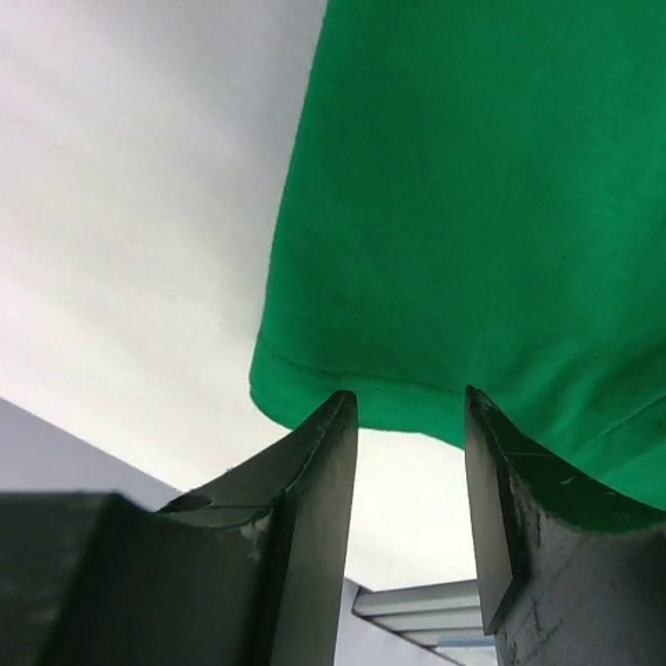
How far in the gripper's pointing direction does the green cloth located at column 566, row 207 lie beyond the fingertips? Report lengths in cm. -> Approximately 0.9 cm.
Operator question: is the green cloth on the right of the gripper? Write 1 for yes and 0 for no. -> 1
